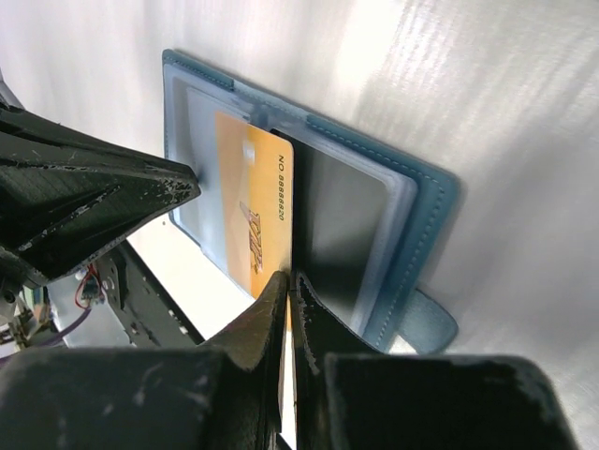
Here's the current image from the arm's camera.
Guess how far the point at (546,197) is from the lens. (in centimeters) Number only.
8.9

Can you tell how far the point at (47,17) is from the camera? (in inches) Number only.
11.6

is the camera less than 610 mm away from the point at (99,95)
yes

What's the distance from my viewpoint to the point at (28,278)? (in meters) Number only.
0.160

